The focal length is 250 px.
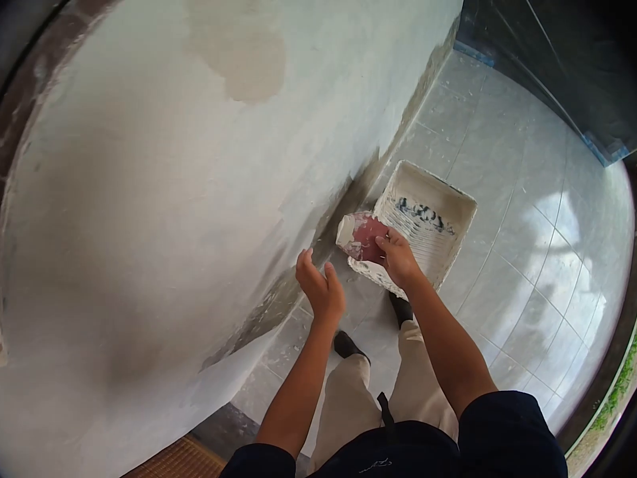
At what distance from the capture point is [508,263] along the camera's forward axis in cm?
100.9

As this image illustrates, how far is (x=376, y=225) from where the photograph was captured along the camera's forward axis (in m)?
0.496

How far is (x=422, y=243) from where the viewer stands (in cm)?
68.8

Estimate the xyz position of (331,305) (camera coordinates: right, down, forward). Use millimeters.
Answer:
(24, 117, 424)

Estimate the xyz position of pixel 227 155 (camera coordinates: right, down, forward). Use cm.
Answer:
(-9.2, -8.7, 22.8)

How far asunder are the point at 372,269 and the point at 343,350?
62.7 cm

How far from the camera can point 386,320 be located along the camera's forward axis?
109.6 centimetres

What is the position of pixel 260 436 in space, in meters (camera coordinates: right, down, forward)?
(-0.079, 0.293, 0.267)

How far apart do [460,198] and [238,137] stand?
26.32 inches

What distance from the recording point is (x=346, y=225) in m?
0.510

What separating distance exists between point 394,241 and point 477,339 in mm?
990

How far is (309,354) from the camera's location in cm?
38.2

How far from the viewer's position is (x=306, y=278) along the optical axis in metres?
0.463

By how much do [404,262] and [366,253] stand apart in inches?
3.77

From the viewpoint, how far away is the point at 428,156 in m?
1.168

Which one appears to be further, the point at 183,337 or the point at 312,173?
the point at 312,173

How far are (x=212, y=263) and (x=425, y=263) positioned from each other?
0.589 m

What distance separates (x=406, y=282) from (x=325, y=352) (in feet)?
0.619

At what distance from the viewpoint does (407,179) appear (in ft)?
2.394
